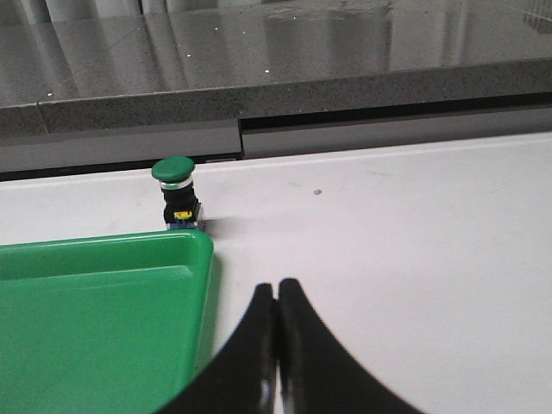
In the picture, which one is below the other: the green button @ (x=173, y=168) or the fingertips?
The fingertips appear below the green button @ (x=173, y=168) in the picture.
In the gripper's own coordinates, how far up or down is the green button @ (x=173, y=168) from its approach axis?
Shift 3.7 cm down.
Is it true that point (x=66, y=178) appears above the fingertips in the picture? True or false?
True.
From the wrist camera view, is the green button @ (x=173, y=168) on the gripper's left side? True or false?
true
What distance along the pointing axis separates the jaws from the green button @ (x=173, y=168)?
Close to 26.1 cm.
